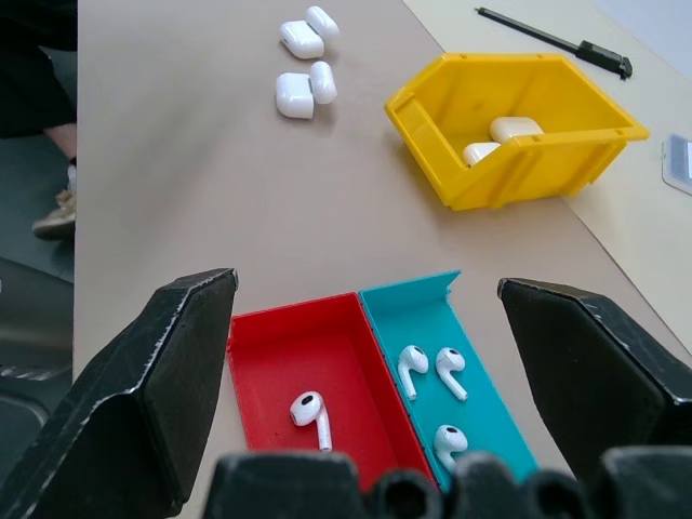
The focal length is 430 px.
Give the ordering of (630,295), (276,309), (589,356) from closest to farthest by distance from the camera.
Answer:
(589,356) → (276,309) → (630,295)

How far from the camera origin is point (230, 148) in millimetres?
338

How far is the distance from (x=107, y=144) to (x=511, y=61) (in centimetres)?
33.6

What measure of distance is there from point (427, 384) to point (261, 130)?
0.795 feet

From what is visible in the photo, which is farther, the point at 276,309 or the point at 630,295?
the point at 630,295

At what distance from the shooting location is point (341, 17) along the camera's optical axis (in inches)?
20.45

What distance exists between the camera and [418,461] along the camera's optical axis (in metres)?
0.202

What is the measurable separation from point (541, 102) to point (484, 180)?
6.47 inches

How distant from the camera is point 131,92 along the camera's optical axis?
0.355m

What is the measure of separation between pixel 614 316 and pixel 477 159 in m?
0.313

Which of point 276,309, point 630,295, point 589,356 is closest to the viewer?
point 589,356

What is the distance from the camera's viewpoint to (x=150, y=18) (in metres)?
0.431

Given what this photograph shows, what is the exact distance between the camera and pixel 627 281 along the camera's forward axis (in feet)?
1.109

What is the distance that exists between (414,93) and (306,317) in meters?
0.220

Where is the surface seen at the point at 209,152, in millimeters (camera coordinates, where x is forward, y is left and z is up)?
(330, 103, 80)

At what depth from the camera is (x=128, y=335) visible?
6.4cm

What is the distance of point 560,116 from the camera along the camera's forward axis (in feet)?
1.307

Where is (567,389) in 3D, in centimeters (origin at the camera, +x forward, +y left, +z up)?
(7.7, -4.0, -2.4)

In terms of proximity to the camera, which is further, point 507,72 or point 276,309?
point 507,72

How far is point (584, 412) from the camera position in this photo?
0.072 metres

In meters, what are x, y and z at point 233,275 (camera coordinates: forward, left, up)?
(0.098, 0.025, -0.004)

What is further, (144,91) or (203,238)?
(144,91)

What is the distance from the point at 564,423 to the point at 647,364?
23mm
